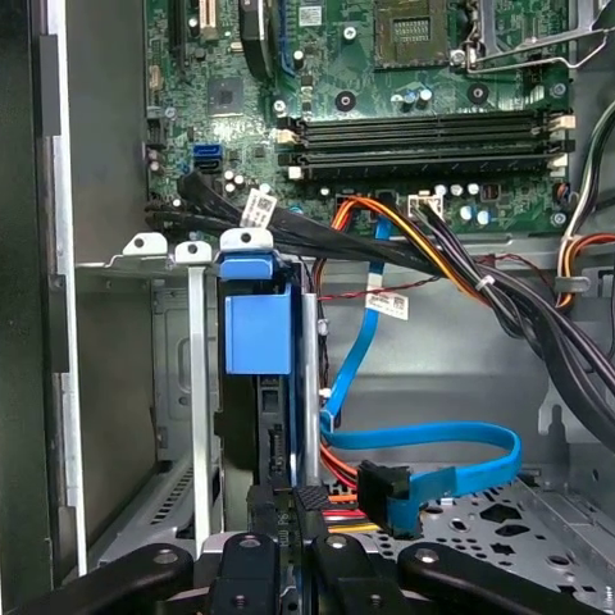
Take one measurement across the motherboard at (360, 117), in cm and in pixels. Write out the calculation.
Actual size ≈ 23.7 cm
Opposite edges: (147, 117), (572, 117)
Size in pixels = 572 - 147 = 425 px
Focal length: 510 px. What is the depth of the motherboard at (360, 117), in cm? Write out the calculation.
Depth = focal length * actual size / size in pixels = 510 * 23.7 / 425 = 28.4 cm
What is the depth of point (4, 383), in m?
0.16
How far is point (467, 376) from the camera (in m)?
0.31
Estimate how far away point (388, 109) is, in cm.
29.5
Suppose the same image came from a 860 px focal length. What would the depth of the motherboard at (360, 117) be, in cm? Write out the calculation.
Depth = focal length * actual size / size in pixels = 860 * 23.7 / 425 = 48.0 cm
